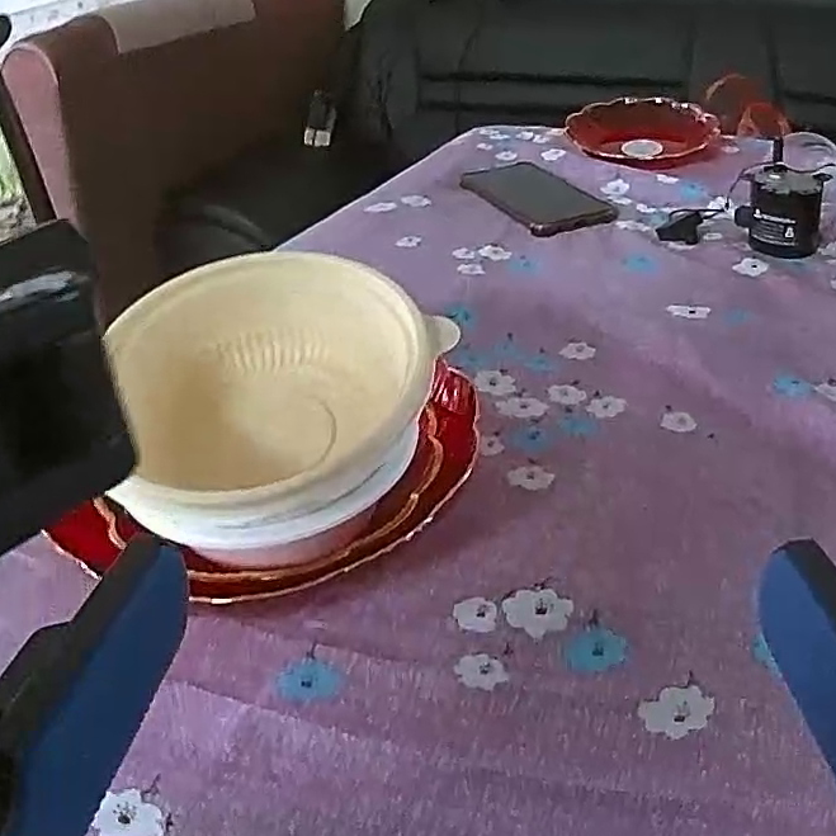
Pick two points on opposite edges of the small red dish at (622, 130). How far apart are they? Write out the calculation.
Physical size ≈ 16.2 cm
Edge pixels: (566, 131), (718, 131)
Apparent size = 718 - 566 = 152 px
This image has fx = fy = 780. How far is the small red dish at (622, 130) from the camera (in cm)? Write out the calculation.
Depth = focal length * physical size / apparent size = 780 * 16.2 / 152 = 83.1 cm
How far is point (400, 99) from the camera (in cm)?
175.7
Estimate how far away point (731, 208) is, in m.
0.64
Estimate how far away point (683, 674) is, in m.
0.26
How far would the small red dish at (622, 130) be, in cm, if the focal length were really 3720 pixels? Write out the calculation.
Depth = focal length * physical size / apparent size = 3720 * 16.2 / 152 = 396.5 cm
